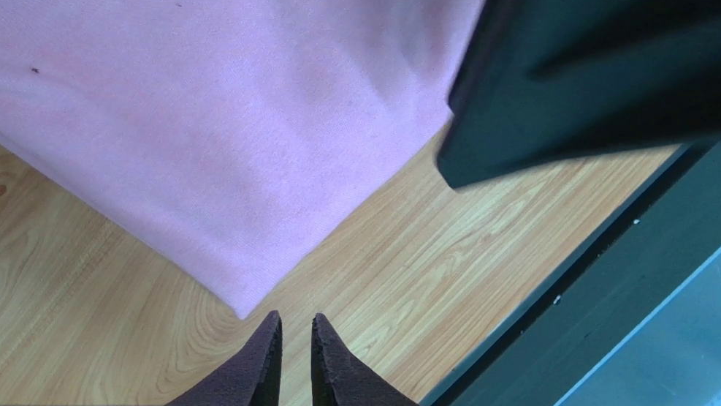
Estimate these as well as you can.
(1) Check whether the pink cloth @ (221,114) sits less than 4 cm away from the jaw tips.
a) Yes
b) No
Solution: b)
